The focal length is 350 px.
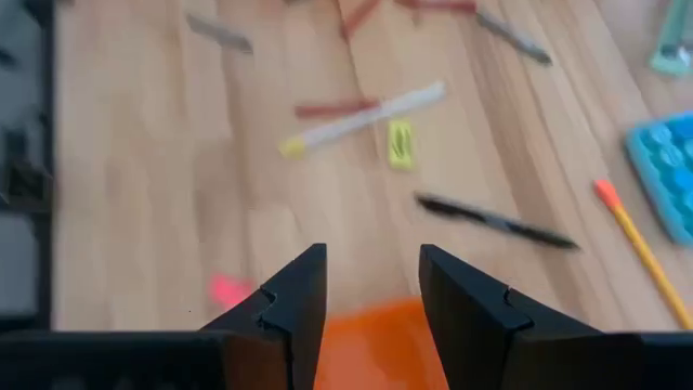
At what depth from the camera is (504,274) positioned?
0.302 meters

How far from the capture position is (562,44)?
1.143 feet

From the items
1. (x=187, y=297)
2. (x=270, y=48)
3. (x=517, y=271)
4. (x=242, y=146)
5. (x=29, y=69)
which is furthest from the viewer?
(x=29, y=69)

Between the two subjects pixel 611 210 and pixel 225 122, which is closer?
pixel 611 210

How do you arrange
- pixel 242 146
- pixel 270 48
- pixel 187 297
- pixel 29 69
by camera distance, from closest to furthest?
pixel 187 297 → pixel 242 146 → pixel 270 48 → pixel 29 69

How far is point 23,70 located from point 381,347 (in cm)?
50.4

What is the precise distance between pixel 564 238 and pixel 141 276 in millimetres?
387

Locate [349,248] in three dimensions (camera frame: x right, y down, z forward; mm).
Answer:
(6, 46, 320)

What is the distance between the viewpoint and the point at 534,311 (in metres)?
0.065

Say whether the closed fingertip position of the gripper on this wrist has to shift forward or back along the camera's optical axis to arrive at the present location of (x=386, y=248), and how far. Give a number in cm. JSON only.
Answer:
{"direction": "forward", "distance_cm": 20.8}

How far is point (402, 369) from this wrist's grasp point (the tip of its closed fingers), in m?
0.224

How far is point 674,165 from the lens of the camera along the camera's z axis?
284 millimetres

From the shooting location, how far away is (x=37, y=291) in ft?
1.114

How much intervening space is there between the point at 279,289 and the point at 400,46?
1.150ft

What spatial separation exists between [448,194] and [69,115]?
0.417 meters

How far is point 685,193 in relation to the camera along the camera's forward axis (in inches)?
11.01

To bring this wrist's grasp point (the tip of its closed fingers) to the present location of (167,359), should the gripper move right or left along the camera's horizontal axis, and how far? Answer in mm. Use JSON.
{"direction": "left", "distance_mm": 28}

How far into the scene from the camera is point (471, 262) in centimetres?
30.7

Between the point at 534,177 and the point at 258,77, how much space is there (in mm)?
293

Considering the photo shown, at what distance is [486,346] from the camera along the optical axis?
0.067 m

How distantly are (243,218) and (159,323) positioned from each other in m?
0.122

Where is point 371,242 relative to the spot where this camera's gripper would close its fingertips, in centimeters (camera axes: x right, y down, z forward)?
(1.6, 2.2, 21.1)

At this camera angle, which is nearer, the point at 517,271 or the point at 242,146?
the point at 517,271

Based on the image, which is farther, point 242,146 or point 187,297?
point 242,146

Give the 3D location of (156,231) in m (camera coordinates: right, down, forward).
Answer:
(-0.183, 0.033, 0.343)

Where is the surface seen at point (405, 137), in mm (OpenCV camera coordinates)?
(60, -58, 337)

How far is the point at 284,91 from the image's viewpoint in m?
0.366
